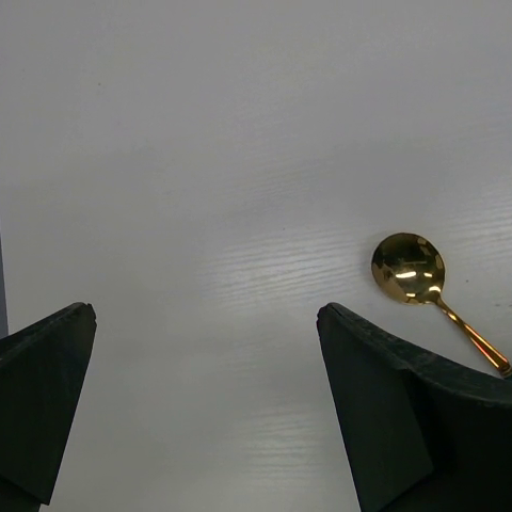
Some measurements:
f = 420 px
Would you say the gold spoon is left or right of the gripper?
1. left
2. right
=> 2
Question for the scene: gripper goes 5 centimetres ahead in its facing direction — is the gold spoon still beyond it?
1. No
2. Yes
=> 2
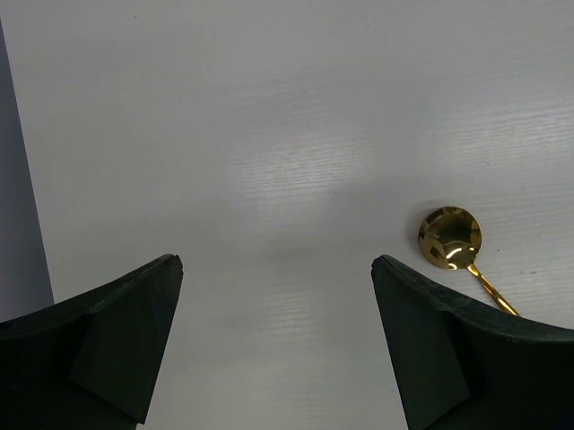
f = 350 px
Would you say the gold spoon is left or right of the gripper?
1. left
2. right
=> 2
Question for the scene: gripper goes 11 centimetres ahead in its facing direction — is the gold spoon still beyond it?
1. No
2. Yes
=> 1
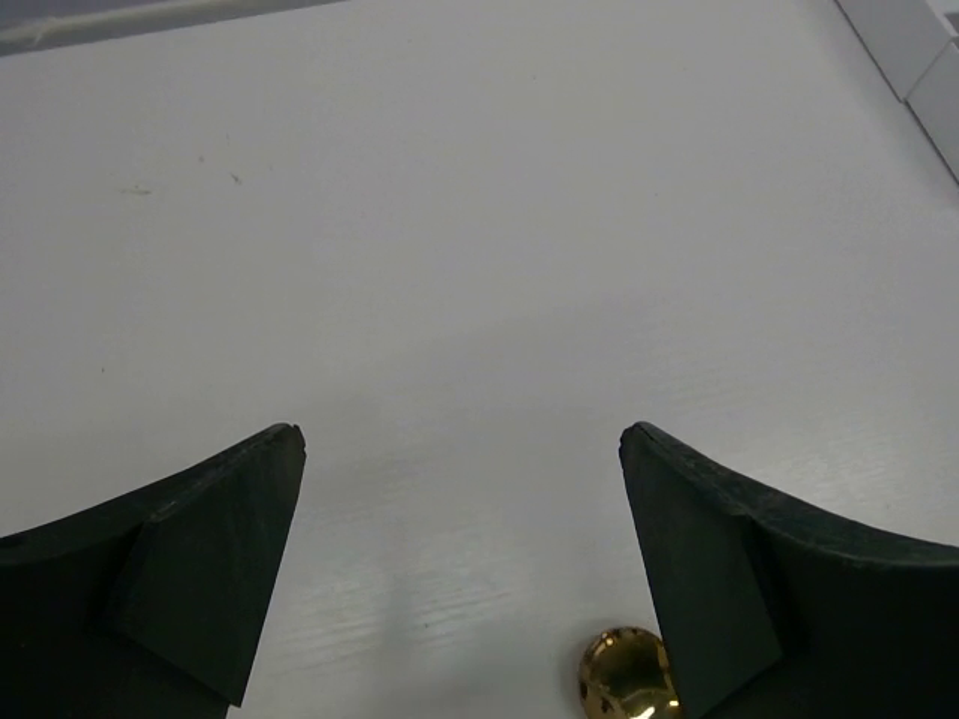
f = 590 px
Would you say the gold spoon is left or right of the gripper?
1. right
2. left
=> 1
